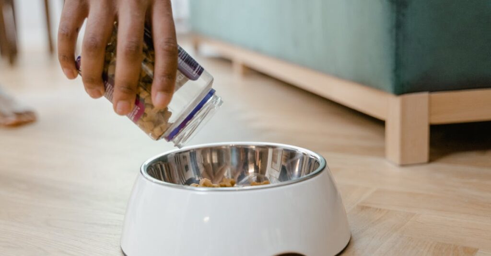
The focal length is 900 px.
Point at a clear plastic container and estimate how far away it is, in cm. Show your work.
Position in the image: (181, 103)
Endpoints: (78, 57), (206, 120)
Size in the image = sqrt((206 - 78)^2 + (120 - 57)^2) = 143 px
True size: about 13.4 cm
Distance = focal length * true size / size in the image = 900 * 13.4 / 143 = 84.3 cm
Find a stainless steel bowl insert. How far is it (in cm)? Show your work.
Position in the image: (233, 165)
Endpoints: (141, 169), (325, 161)
Size in the image = sqrt((325 - 141)^2 + (169 - 161)^2) = 184 px
True size: about 19.8 cm
Distance = focal length * true size / size in the image = 900 * 19.8 / 184 = 96.8 cm
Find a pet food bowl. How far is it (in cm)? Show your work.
Position in the image: (237, 207)
Endpoints: (129, 205), (341, 203)
Size in the image = sqrt((341 - 129)^2 + (205 - 203)^2) = 212 px
True size: about 19.3 cm
Distance = focal length * true size / size in the image = 900 * 19.3 / 212 = 81.9 cm
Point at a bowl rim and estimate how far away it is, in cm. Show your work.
Position in the image: (234, 189)
Endpoints: (140, 171), (325, 163)
Size in the image = sqrt((325 - 140)^2 + (171 - 163)^2) = 185 px
True size: about 17.5 cm
Distance = focal length * true size / size in the image = 900 * 17.5 / 185 = 85.1 cm
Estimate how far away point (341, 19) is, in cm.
125.0
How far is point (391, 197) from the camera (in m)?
1.013
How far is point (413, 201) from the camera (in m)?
0.993
